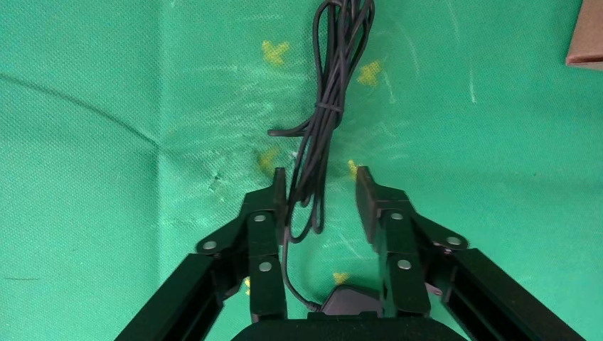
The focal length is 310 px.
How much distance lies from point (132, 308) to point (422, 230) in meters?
0.169

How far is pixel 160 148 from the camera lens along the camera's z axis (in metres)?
0.159

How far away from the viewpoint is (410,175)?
0.197 meters

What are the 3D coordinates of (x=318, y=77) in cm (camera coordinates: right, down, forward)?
(0.8, -5.1, 16.3)

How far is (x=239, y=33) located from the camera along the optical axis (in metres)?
0.152

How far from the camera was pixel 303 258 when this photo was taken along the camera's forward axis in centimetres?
19.7

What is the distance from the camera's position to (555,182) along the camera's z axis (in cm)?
22.5

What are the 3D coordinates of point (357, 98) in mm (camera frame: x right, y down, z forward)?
(30, -43, 175)

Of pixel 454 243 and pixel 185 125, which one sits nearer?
pixel 454 243

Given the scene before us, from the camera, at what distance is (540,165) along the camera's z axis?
217 millimetres

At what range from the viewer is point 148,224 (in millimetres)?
169

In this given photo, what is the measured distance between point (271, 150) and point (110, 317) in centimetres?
13.6

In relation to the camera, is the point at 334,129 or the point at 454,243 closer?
the point at 454,243

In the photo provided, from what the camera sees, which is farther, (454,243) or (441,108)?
(441,108)

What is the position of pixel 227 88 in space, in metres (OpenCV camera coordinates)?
(-0.039, -0.044, 0.158)

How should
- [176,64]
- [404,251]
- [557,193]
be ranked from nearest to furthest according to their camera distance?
[404,251] < [176,64] < [557,193]

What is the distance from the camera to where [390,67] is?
17.4 centimetres

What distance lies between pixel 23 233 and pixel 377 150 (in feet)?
0.637

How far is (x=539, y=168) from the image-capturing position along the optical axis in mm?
218

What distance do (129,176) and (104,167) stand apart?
1.2cm

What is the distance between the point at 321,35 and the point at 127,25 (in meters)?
0.092

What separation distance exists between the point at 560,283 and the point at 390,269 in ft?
0.832

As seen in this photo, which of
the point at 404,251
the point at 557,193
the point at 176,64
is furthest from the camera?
the point at 557,193
